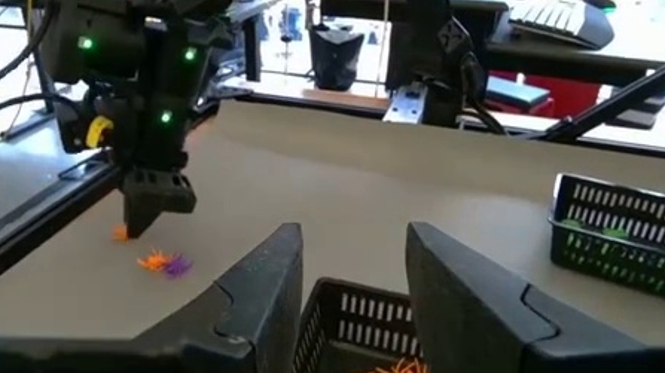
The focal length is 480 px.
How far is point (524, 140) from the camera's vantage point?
70.6 cm

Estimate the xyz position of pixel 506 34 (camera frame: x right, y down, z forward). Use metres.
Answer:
(0.375, -0.329, 1.056)

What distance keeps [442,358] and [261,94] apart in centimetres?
77.6

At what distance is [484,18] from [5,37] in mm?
3465

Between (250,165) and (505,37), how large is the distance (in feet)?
2.26

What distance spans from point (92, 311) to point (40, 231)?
14.1 cm

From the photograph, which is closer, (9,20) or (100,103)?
(100,103)

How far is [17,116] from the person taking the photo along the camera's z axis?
2665mm

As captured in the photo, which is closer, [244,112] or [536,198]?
[536,198]

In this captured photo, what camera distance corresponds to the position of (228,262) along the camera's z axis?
47.8cm

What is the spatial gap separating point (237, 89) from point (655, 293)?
2.143ft

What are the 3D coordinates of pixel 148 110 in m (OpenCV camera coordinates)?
(-0.156, -0.064, 0.395)

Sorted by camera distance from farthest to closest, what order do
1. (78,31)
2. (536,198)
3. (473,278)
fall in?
1. (536,198)
2. (78,31)
3. (473,278)

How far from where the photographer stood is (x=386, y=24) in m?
1.11

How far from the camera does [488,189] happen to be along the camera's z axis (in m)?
0.62

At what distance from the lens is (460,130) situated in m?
0.75

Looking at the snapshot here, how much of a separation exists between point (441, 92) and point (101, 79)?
492mm

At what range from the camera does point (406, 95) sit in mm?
837

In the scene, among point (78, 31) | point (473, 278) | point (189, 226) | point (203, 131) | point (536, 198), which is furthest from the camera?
point (203, 131)

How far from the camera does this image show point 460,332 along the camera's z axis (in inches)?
2.99

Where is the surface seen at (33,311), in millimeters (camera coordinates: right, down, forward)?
(-263, 110, 407)

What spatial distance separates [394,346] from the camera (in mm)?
387

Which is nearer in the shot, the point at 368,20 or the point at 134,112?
the point at 134,112
